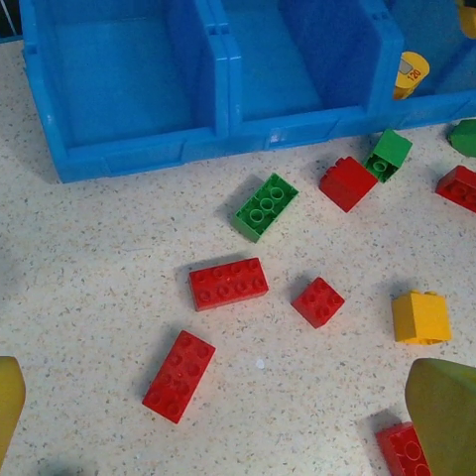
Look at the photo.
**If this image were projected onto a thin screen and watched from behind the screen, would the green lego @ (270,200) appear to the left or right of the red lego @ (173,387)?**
left

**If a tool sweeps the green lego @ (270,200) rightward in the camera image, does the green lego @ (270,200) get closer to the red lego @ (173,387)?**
no

